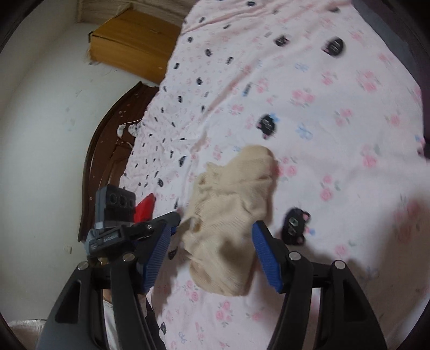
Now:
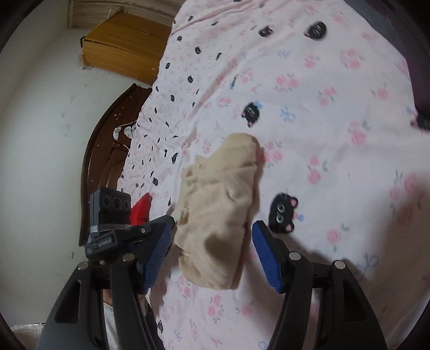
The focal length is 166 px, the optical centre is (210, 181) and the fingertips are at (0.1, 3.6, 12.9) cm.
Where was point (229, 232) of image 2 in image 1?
[245, 243]
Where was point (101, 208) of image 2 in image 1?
[107, 205]
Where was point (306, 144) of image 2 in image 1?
[321, 163]
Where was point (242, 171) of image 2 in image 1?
[258, 184]
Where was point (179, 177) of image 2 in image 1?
[187, 181]
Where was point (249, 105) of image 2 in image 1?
[265, 116]
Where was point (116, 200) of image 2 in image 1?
[122, 198]
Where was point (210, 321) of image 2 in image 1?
[218, 325]
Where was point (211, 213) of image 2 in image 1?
[226, 223]
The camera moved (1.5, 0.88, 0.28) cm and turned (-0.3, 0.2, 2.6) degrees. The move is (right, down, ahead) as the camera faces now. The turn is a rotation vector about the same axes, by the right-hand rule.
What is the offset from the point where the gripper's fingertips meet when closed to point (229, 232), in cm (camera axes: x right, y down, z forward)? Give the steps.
Same point in image 1: (245, 243)
Lens distortion: small
With the camera's turn undone = (245, 243) rotated by (0.3, -0.2, -2.6) degrees = (247, 240)
Disparity in x = 247 - 229 = 18 px
Pixels from centre = 247 - 210 = 37 px
Depth = (focal length * move right - pixels from centre * move ahead) / disparity = (166 * 1.5 - 37 * 0.28) / 18 = (249 - 10.36) / 18 = 238.64 / 18 = 13.3 cm
Right of the camera: about 1.6 cm
Down from the camera: about 4.3 cm
Offset = (right, down, depth) - fingertips = (1.6, 4.3, 13.3) - (0.1, 3.6, 12.9) = (1.5, 0.7, 0.4) cm
Between the fingers? yes
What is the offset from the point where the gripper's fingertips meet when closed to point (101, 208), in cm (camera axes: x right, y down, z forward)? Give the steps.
Same point in image 1: (107, 205)
Lens distortion: too large to triangulate
Depth by eye: about 20.5 cm
Right of the camera: about -16.2 cm
Down from the camera: about 4.0 cm
Offset = (right, down, depth) - fingertips = (-16.2, 4.0, 20.5) - (0.1, 3.6, 12.9) = (-16.3, 0.4, 7.6) cm
Between the fingers? no
